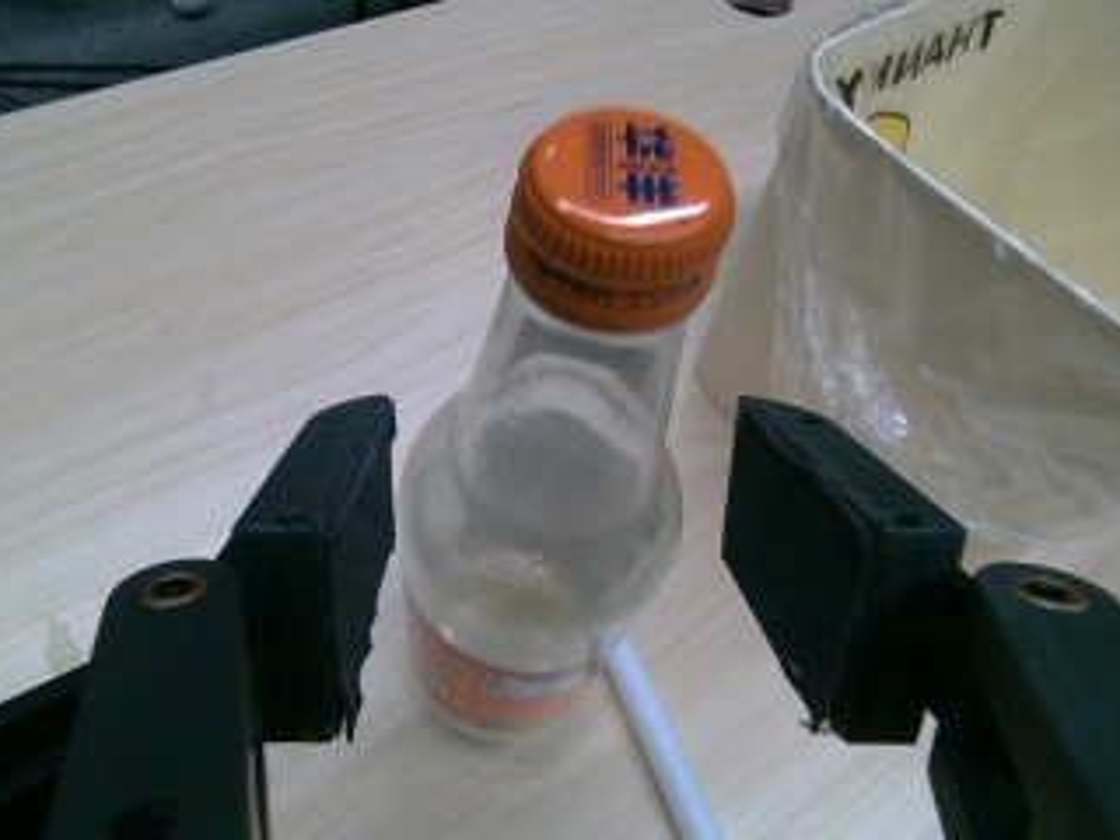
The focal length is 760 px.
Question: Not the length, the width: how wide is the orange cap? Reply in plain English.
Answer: Looks like 2.8 centimetres.

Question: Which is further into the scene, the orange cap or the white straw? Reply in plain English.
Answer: The white straw lies farther out.

